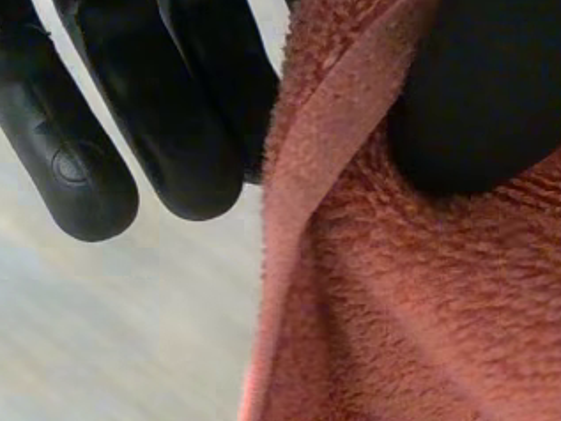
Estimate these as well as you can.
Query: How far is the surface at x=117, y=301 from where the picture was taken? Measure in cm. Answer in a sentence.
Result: The camera is 53.4 centimeters from the surface at x=117, y=301.
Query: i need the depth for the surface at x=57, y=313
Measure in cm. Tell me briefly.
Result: Approximately 53.1 centimeters.
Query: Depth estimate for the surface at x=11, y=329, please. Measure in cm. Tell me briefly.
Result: Looks like 52.9 centimeters.
